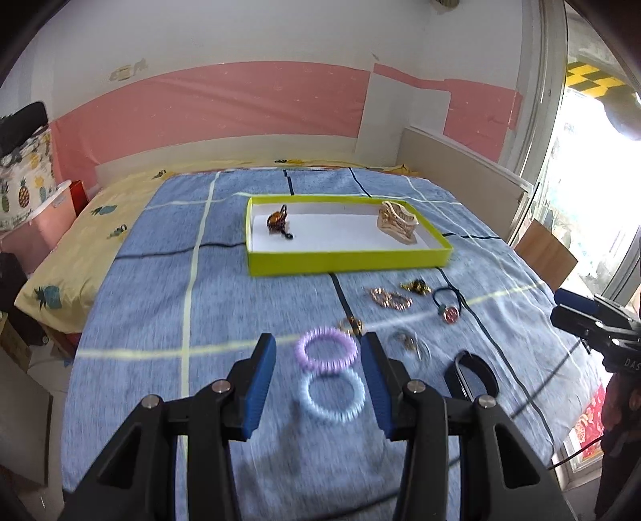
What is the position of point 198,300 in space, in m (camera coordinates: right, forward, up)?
(-0.122, 0.233, -0.026)

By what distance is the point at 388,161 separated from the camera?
148.2 cm

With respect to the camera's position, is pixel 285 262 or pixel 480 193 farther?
pixel 480 193

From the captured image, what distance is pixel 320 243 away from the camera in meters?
0.330

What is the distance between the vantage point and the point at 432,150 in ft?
3.700

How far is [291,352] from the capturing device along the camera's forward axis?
205mm

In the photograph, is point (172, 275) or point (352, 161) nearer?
point (172, 275)

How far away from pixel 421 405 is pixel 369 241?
304 millimetres

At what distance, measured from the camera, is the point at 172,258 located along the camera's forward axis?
276 millimetres

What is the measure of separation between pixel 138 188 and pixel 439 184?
5.358ft

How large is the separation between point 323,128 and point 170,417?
1530 millimetres

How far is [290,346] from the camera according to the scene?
209 millimetres

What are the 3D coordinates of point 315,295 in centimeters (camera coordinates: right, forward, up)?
(-0.1, 25.9, -2.1)

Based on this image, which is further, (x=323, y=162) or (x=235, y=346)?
(x=323, y=162)

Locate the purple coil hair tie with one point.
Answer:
[326, 350]

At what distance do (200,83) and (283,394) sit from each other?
1.486 meters

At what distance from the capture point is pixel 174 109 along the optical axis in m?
0.970

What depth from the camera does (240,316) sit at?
0.746ft
